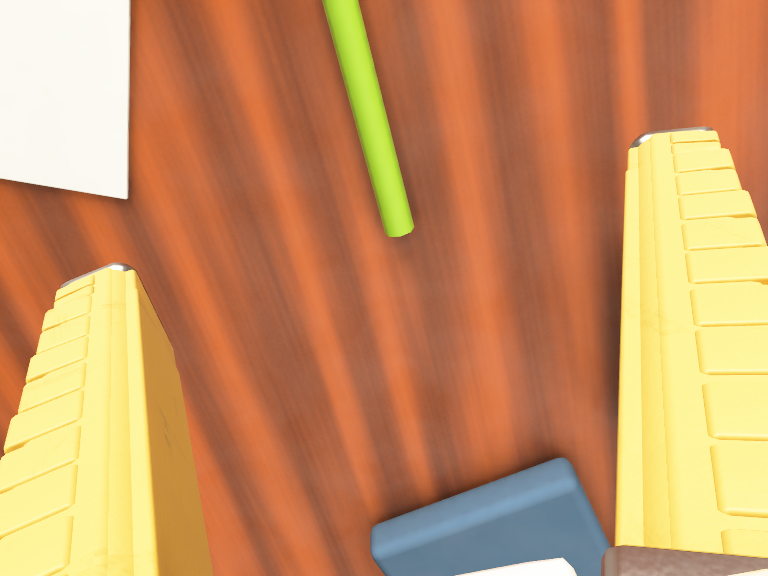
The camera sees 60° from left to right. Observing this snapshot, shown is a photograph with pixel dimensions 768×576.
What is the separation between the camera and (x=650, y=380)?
0.269ft

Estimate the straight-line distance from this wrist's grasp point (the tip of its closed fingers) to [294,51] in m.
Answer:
0.189

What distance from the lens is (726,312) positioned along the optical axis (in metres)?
0.087

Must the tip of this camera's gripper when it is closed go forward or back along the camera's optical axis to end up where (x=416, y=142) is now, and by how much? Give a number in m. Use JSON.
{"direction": "forward", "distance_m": 0.174}

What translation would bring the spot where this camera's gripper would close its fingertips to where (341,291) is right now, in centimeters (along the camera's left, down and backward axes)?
(2.5, 1.2, -21.5)

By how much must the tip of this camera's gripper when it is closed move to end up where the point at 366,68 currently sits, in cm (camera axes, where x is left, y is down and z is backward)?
(0.8, -9.3, -14.2)

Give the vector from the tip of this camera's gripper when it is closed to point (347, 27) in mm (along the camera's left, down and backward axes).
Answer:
(17, -109, -132)

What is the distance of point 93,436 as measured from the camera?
10.0cm

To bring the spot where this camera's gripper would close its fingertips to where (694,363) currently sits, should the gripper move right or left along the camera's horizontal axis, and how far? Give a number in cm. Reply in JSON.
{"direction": "right", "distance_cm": 3.8}

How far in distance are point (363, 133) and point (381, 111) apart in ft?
0.045

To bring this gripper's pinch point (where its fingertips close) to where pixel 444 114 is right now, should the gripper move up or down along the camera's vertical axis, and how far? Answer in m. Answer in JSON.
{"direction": "up", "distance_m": 0.078}

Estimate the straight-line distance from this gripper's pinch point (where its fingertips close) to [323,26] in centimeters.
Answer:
18.8

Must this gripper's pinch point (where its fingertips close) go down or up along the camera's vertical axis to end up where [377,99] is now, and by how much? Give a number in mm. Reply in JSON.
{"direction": "up", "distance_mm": 81}

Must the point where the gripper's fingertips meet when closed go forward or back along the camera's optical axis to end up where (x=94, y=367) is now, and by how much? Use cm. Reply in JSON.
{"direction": "back", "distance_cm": 4.9}

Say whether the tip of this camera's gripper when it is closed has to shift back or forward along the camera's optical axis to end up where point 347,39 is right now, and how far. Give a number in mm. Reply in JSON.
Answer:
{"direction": "forward", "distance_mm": 135}

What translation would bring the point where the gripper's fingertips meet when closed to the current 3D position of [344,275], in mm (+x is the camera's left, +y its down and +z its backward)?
(23, 3, -210)

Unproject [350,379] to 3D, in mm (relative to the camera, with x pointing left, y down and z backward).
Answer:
(21, 57, -413)

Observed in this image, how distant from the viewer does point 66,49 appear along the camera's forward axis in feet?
1.030

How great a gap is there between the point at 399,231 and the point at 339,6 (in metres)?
0.113
